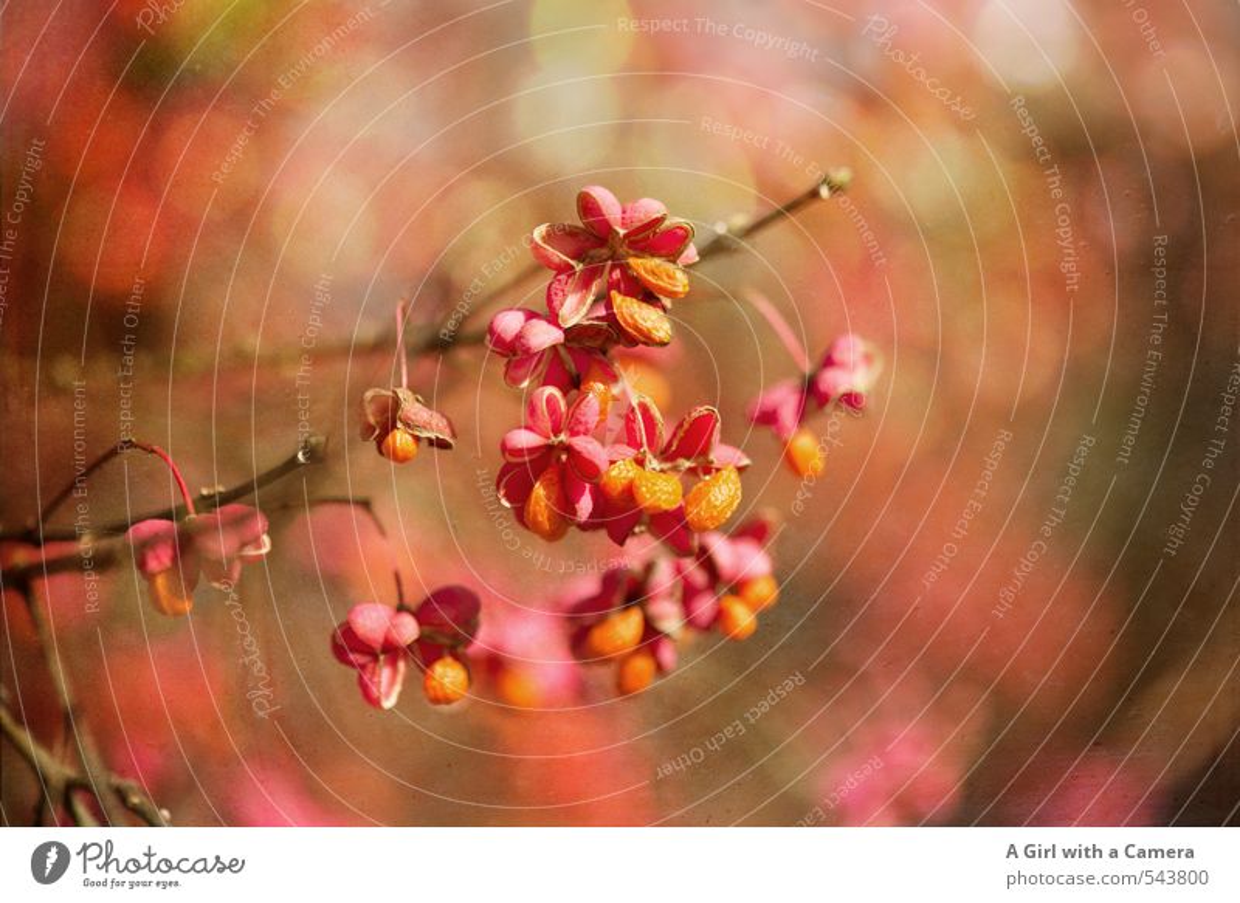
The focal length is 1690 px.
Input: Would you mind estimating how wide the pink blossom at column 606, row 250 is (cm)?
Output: Approx. 1.5 cm
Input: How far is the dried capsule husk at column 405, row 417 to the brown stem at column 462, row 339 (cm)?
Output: Approx. 1.1 cm
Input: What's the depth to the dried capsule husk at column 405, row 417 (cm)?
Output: Approx. 17.3 cm
